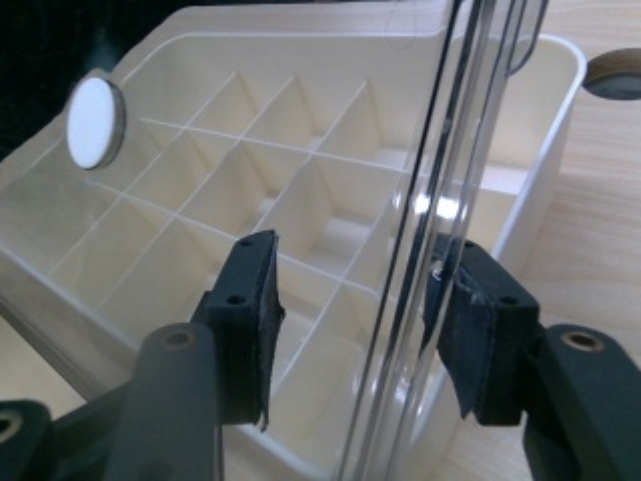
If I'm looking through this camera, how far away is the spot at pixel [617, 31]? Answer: roughly 0.28m
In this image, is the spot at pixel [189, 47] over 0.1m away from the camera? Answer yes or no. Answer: yes
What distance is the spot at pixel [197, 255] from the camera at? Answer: roughly 0.26m
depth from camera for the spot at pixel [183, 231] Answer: roughly 0.25m
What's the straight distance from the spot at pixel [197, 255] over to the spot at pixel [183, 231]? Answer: roughly 0.02m
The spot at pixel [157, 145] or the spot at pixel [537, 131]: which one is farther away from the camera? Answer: the spot at pixel [157, 145]
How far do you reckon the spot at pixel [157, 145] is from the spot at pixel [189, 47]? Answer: roughly 0.08m
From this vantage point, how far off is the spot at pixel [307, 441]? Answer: roughly 0.20m
